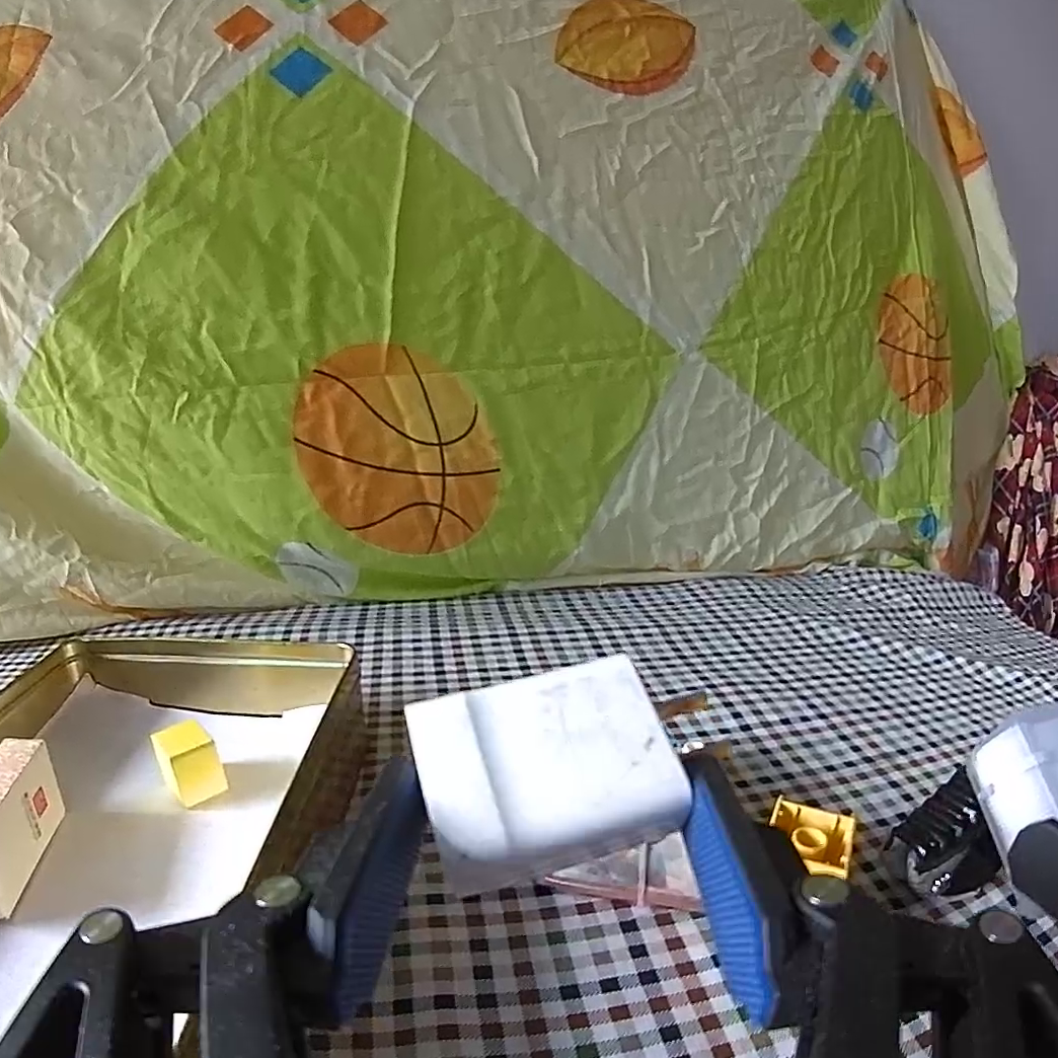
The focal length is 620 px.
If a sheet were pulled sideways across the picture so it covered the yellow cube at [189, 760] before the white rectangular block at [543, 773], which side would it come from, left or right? left
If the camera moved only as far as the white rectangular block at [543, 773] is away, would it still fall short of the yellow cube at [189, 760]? yes
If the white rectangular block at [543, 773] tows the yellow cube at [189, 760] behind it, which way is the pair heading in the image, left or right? right
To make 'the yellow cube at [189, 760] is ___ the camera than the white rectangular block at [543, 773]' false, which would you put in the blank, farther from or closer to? closer to
